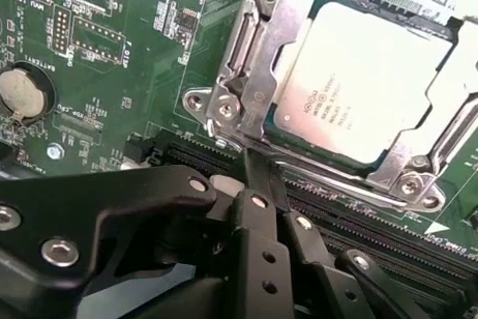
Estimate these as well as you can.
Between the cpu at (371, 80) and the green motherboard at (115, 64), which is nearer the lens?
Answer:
The cpu.
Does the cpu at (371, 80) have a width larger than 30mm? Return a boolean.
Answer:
True
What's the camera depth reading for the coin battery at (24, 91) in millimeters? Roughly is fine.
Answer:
161mm.
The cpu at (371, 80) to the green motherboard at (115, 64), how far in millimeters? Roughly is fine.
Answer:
91mm.
